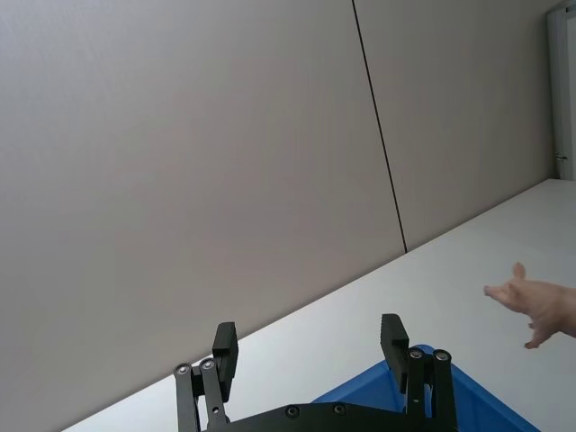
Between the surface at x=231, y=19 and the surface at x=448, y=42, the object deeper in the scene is the surface at x=448, y=42.
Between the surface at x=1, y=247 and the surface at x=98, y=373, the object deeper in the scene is the surface at x=98, y=373.
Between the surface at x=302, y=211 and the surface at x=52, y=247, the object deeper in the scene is the surface at x=302, y=211.
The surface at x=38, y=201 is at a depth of 441 mm.
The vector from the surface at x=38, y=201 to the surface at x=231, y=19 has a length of 354 mm.
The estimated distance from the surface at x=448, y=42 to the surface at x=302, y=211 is 418 mm.
